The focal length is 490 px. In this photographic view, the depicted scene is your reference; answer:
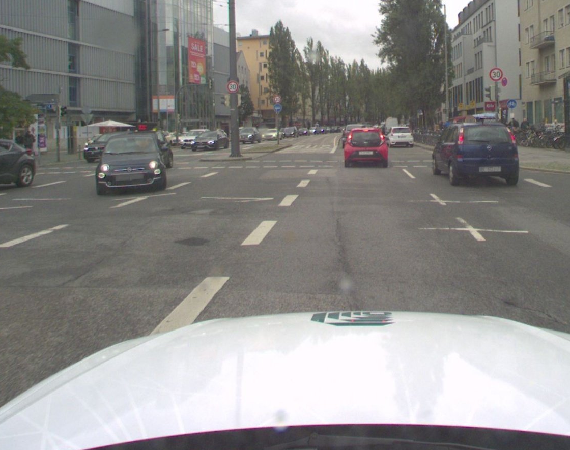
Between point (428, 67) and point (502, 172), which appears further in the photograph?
point (428, 67)

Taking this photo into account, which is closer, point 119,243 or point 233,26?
point 119,243

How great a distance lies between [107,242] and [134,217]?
7.05 feet

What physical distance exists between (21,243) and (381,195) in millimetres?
6551

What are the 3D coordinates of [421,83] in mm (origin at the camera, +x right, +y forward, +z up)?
(19101, 64735, 19148)

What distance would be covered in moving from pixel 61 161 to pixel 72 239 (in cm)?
2414

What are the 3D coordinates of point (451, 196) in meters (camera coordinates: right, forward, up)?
(3.54, 10.19, 0.58)

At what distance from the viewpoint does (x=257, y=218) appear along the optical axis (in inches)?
331

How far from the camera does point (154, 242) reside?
7034mm

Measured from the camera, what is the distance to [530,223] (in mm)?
7133

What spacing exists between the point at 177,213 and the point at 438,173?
833cm

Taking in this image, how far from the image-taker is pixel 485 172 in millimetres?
11151

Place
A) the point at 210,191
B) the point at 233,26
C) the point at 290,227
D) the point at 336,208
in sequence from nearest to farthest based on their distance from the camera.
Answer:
the point at 290,227 → the point at 336,208 → the point at 210,191 → the point at 233,26

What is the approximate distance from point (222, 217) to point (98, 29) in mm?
63143

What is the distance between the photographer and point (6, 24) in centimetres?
5084

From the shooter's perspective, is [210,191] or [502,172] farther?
[210,191]

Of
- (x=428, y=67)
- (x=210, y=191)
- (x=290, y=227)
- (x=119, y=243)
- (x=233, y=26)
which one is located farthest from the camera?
(x=428, y=67)

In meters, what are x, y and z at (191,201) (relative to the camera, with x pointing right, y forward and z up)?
(-1.89, 10.74, 0.54)

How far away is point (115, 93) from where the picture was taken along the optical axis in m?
66.2

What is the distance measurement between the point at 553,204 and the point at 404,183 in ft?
14.3

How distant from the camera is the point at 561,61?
141ft

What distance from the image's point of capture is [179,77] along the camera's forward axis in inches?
2745

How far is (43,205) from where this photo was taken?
11743 mm
